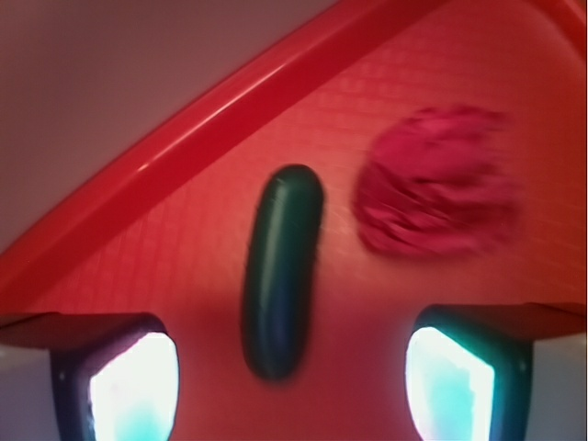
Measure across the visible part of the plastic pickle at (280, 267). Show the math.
Real size: about 8.2 cm
Edge pixels: (267, 378), (293, 165)
Size in the image = sqrt((293 - 267)^2 + (378 - 165)^2) = 215 px
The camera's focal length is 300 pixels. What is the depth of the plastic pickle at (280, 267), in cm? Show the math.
Depth = focal length * real size / size in the image = 300 * 8.2 / 215 = 11.4 cm
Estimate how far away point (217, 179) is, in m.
0.13
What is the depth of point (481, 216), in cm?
11.5
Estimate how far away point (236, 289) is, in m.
0.12
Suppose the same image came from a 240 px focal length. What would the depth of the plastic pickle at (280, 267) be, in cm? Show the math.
Depth = focal length * real size / size in the image = 240 * 8.2 / 215 = 9.2 cm
